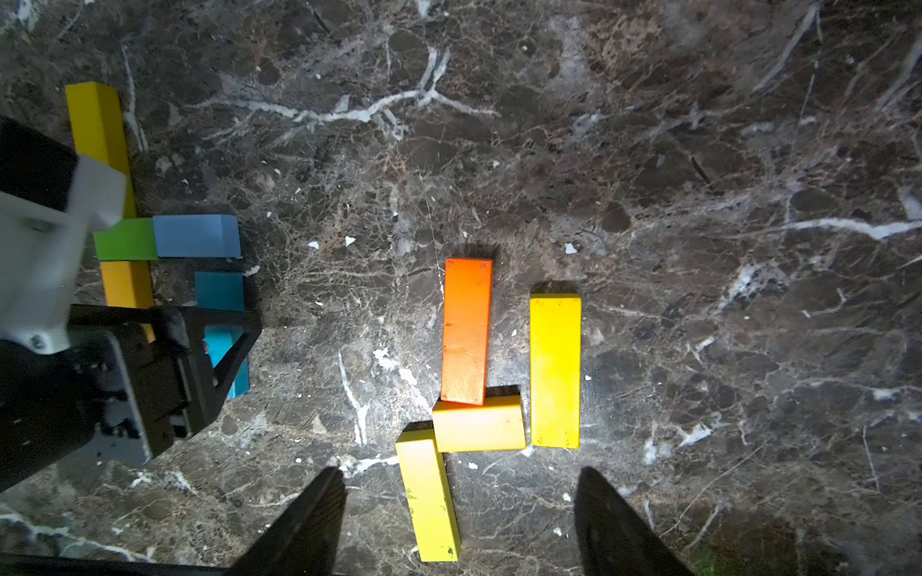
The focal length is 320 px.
hmm, the yellow block near (430, 499)... left of my hand or right? Answer: left
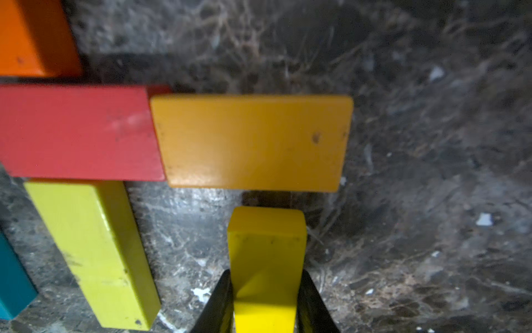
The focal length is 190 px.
hmm, the red block... left of my hand or right? Answer: left
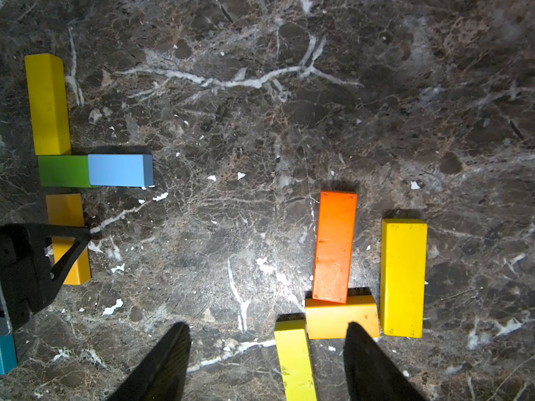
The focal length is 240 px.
hmm, the long yellow block near (296, 362)... left of my hand or right? Answer: right
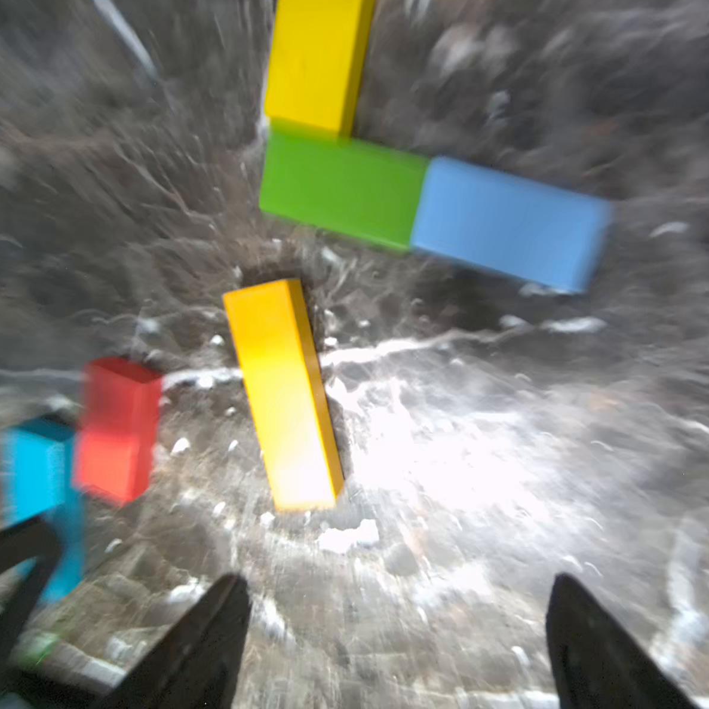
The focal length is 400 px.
hmm, the yellow block near (316, 54)... left of my hand or right? Answer: left
